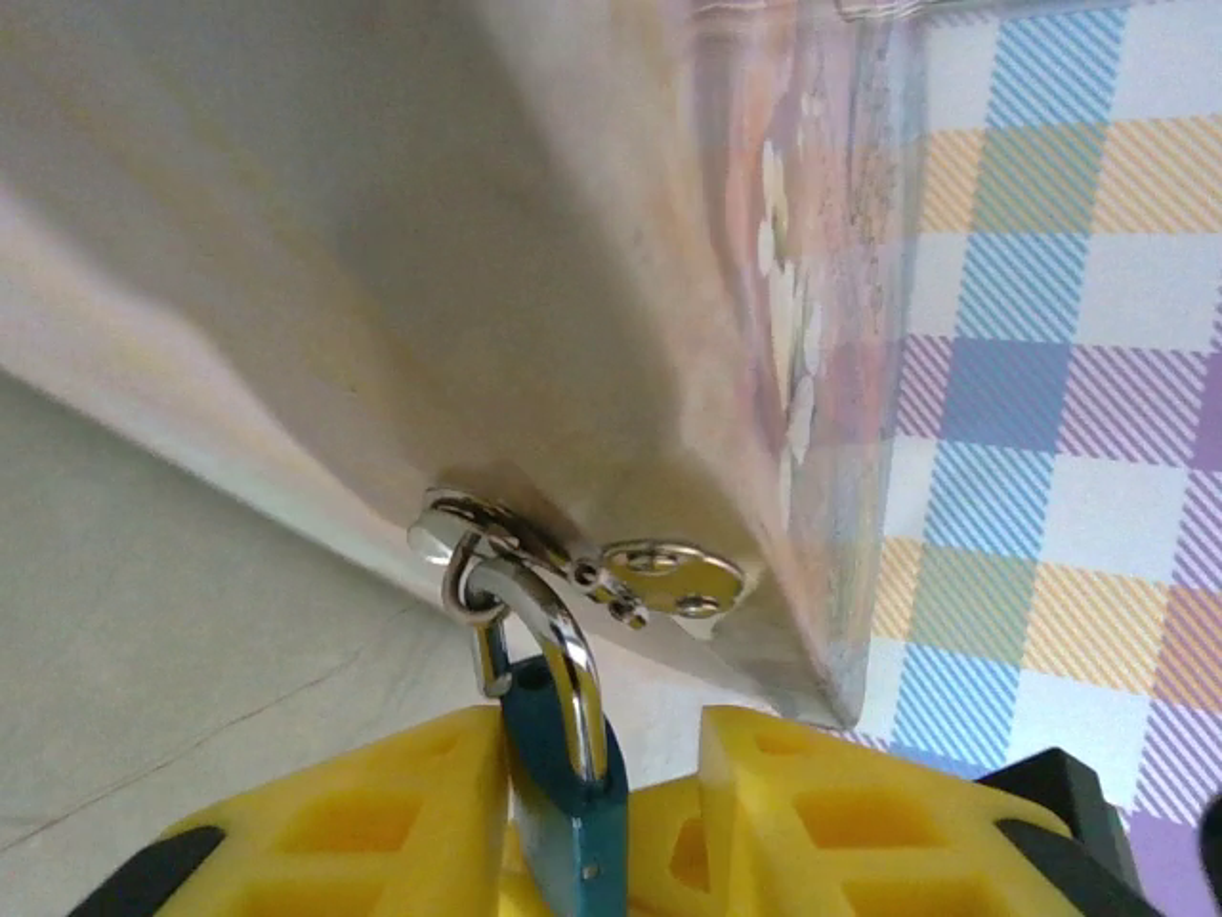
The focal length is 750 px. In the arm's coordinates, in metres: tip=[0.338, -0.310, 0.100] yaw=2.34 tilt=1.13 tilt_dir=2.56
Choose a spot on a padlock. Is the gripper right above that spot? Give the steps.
Padlock: pixel (566, 763)
Where the gripper would land: (189, 623)
Offset right in the image ≈ -0.008 m, after correcting for the viewing angle (in raw pixels, the point is right of the landing spot)
Offset up in the image ≈ 0.002 m
Image right, in the arm's axes = (cos(yaw), sin(yaw)) = (cos(2.34), sin(2.34)) = (-0.696, 0.718)
Image up, in the arm's axes = (-sin(yaw), cos(yaw)) = (-0.718, -0.696)
Move = offset right × image right + offset up × image up = -0.008 × (-0.696, 0.718) + 0.002 × (-0.718, -0.696) = (0.004, -0.007) m
Goal = tip + move = (0.338, -0.310) + (0.004, -0.007) = (0.342, -0.317) m
Length of the move = √(0.004² + (-0.007)²) = 0.008 m
Lined up (within 0.02 m)? 0.008 < 0.02, so yes
